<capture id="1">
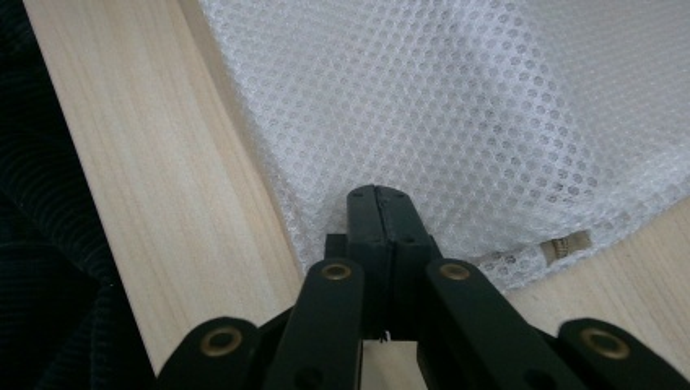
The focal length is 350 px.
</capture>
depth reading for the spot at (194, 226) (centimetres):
11.5
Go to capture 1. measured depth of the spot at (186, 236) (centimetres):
11.5
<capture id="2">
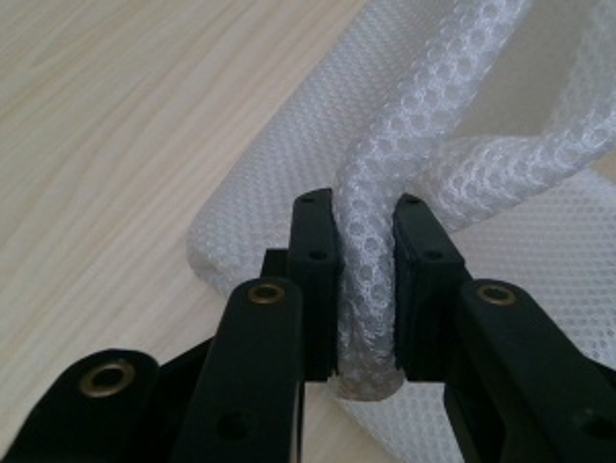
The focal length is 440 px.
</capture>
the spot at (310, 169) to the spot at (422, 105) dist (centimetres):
9.9
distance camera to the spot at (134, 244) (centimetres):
20.2
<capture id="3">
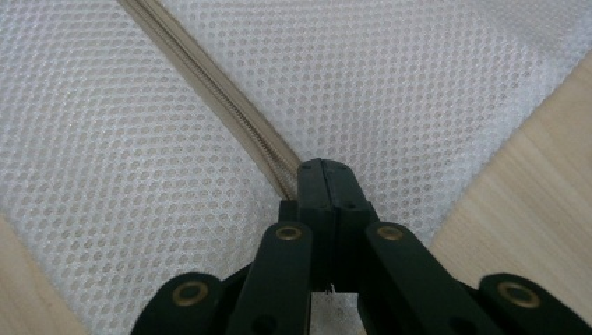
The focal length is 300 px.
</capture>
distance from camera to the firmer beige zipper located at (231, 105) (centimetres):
11.3
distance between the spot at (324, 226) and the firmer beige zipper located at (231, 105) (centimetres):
6.2
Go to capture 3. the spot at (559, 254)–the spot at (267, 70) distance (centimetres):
13.6
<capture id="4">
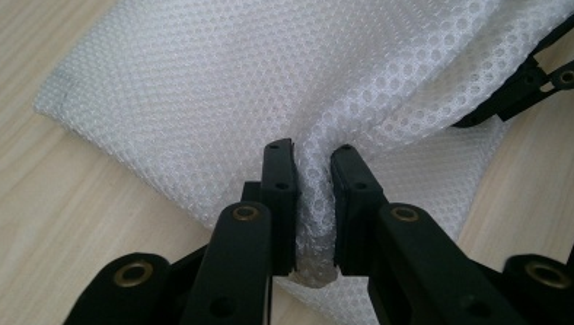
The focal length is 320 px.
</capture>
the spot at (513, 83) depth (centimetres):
13.7
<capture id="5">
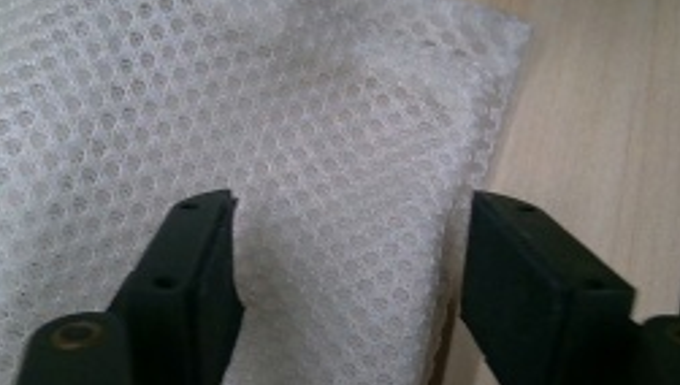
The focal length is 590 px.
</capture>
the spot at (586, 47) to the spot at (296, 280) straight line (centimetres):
8.0
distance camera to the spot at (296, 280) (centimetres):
11.1
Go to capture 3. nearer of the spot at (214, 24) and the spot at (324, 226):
spot at (324, 226)
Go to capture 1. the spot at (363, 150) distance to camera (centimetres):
10.4
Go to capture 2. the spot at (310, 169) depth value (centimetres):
19.2
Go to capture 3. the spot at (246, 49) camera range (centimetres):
12.9
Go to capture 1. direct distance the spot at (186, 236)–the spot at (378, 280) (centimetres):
7.2
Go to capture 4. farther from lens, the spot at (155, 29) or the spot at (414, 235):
spot at (155, 29)
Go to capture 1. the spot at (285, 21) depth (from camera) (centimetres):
12.7
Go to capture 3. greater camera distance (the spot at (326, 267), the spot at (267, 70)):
spot at (267, 70)
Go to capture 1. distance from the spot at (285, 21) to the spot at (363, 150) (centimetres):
6.1
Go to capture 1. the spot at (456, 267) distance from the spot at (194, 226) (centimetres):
8.5
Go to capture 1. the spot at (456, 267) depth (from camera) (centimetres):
6.9
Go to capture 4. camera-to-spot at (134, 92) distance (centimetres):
16.2
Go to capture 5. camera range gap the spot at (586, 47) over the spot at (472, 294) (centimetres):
4.2
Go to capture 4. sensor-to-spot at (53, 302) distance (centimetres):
14.1
